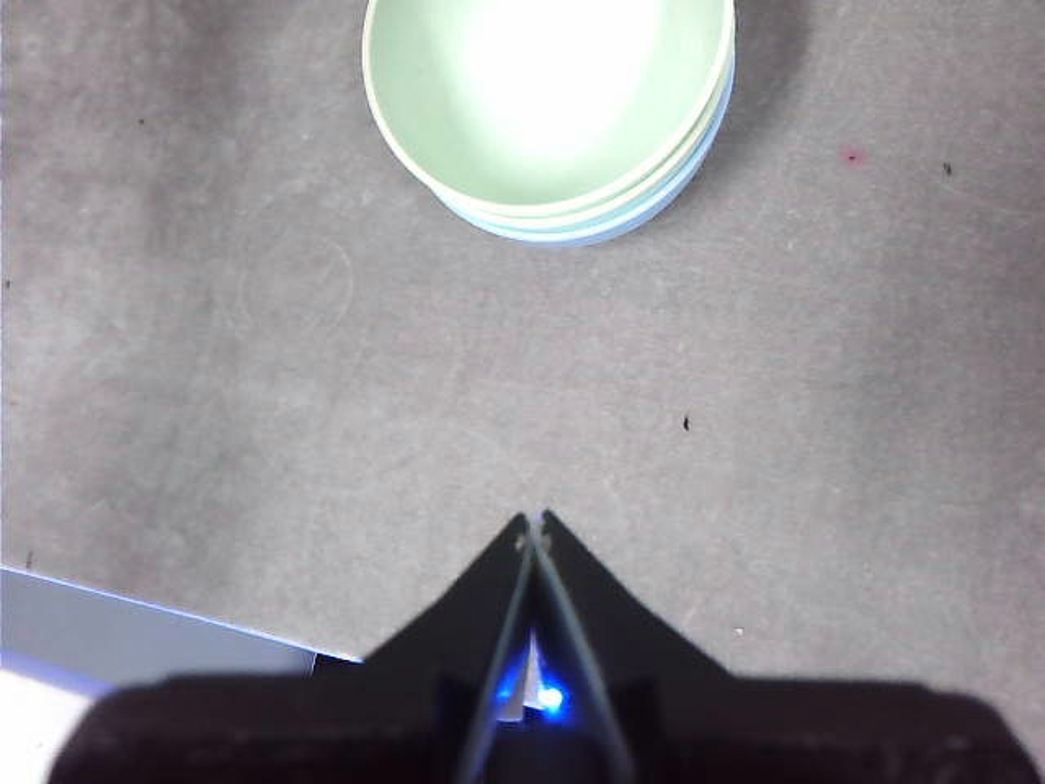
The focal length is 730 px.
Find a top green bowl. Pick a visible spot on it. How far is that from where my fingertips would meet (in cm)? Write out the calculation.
Where the fingertips would meet: at (534, 531), depth: about 13.4 cm
Top green bowl: at (547, 103), depth: about 35.2 cm
Ahead = object depth - fingertip depth = 35.2 - 13.4 = 21.8 cm
Right of the fingertips: about 0.6 cm
Down from the fingertips: about -16.3 cm
Straight-line distance = sqrt(ahead^2 + right^2 + down^2) = sqrt(21.8^2 + 0.6^2 + (-16.3)^2) = 27.2 cm
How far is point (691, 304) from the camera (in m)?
0.33
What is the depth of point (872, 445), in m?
0.30
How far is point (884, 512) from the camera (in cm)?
29.3
